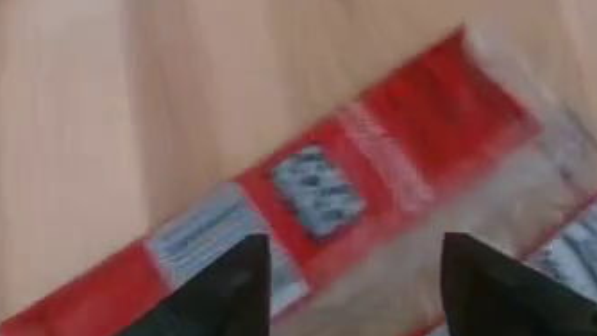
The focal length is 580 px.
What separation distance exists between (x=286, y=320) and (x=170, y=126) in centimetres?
7.1

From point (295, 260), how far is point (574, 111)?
0.346 ft

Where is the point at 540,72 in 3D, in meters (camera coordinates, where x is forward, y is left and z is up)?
(0.191, -0.081, 0.032)

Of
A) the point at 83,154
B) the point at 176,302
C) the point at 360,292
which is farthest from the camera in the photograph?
the point at 83,154

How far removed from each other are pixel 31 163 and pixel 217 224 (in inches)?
2.56

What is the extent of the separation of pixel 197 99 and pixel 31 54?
0.06 meters

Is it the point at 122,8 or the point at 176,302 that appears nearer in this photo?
the point at 176,302

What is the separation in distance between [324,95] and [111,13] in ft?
0.25

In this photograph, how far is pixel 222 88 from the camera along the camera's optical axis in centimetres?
18.7

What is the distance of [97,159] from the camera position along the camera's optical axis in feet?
0.59

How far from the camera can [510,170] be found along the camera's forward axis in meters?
0.17

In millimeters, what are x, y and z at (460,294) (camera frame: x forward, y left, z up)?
(95, -27, -21)

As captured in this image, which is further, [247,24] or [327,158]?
[247,24]

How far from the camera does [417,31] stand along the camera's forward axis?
0.19 metres

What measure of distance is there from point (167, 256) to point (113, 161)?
40mm

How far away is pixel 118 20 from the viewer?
191 mm

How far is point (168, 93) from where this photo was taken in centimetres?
18.6

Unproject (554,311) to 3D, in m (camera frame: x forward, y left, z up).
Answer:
(0.071, -0.032, -0.018)

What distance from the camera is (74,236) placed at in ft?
0.58

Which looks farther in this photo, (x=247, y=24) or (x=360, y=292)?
(x=247, y=24)

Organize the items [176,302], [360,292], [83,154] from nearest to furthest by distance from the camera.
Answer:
1. [176,302]
2. [360,292]
3. [83,154]

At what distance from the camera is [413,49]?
19.2cm

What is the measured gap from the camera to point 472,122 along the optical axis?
17.4 cm
